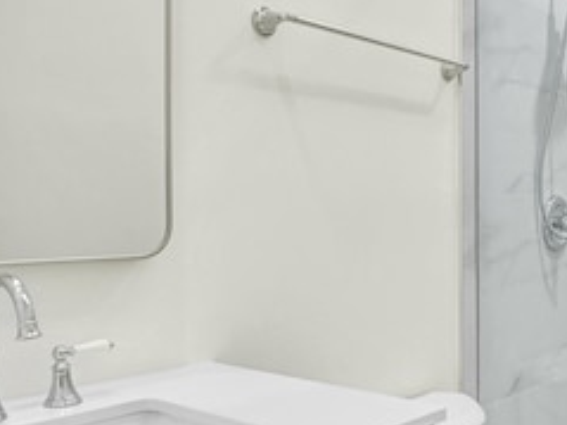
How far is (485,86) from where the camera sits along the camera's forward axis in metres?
2.08

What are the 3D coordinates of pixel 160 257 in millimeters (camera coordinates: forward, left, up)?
(1373, 194, -75)

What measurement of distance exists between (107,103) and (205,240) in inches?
11.3

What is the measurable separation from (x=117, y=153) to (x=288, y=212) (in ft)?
1.26

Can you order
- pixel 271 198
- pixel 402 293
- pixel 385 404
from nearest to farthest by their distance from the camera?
pixel 385 404 → pixel 271 198 → pixel 402 293

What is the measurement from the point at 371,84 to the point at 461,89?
0.38 metres

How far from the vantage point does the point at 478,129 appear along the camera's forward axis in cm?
208

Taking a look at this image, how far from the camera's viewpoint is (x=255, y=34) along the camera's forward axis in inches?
60.1

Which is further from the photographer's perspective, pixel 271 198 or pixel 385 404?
pixel 271 198

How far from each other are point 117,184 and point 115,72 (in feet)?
0.58

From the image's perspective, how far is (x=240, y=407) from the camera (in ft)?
3.63

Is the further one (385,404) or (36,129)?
(36,129)

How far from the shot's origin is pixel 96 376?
4.25 ft

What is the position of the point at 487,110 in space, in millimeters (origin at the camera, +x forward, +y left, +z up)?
(2078, -554, 278)

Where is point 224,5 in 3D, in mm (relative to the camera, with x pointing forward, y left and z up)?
(1472, 98, 371)

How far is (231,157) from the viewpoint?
1486 mm

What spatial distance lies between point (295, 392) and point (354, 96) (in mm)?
790

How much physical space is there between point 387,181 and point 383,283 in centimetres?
24

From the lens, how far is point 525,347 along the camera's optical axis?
209cm

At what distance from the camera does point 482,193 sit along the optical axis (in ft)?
6.84

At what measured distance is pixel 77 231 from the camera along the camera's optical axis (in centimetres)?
127

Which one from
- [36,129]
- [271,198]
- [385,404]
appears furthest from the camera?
[271,198]

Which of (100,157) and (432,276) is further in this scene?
(432,276)
